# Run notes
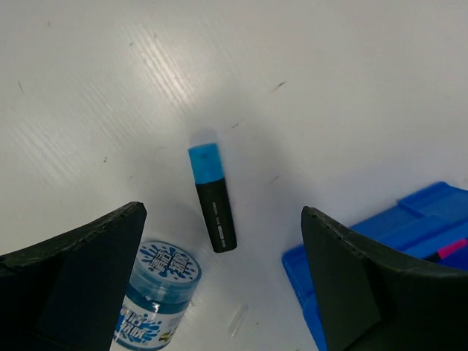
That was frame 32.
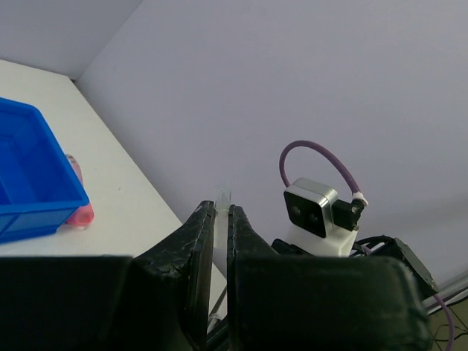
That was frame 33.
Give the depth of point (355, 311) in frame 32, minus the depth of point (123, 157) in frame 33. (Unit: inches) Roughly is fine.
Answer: -26 inches
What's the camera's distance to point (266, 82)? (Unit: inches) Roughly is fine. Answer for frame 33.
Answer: around 27 inches
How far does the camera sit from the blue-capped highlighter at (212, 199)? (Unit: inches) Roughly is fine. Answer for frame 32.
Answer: around 11 inches
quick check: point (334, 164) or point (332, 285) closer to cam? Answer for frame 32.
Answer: point (332, 285)
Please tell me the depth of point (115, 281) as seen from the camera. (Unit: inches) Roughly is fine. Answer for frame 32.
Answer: around 5 inches
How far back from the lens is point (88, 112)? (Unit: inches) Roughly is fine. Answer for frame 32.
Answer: around 10 inches
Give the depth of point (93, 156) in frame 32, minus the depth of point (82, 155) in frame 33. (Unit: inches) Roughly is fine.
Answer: -14 inches
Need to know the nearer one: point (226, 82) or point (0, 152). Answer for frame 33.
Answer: point (0, 152)
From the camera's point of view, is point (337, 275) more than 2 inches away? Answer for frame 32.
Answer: yes
